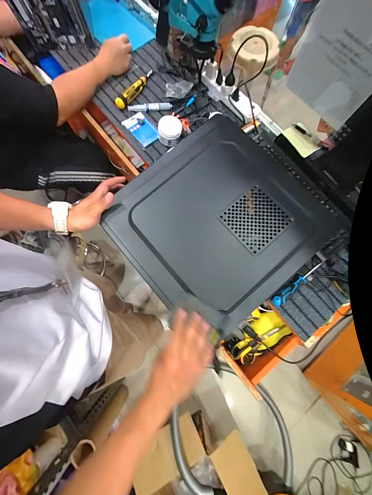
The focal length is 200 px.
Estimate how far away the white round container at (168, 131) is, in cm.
68.1
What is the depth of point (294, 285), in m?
0.577
